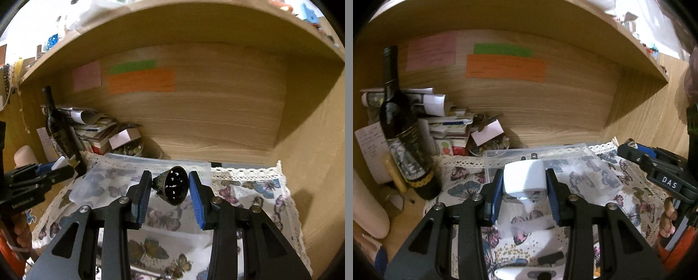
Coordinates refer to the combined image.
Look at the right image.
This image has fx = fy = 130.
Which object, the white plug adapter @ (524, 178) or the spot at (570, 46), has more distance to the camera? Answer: the spot at (570, 46)
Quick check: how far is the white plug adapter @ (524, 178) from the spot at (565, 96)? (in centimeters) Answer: 34.5 cm
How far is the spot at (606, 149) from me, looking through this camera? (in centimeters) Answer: 43.5 cm
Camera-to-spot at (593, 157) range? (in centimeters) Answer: 29.9 cm
